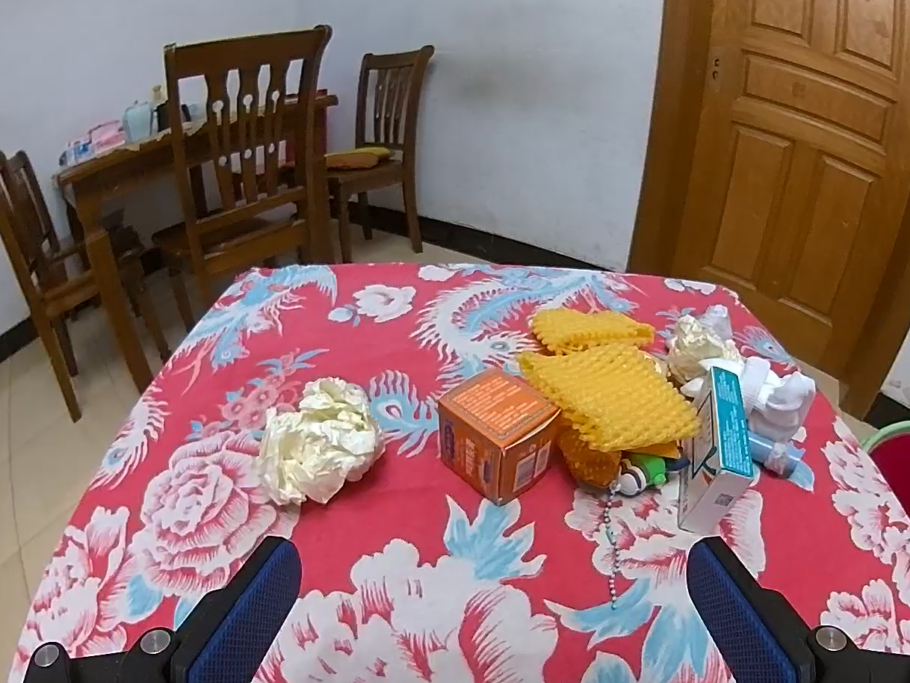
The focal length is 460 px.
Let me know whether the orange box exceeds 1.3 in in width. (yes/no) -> yes
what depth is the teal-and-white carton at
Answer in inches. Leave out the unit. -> 7.9
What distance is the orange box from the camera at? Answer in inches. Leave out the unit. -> 8.6
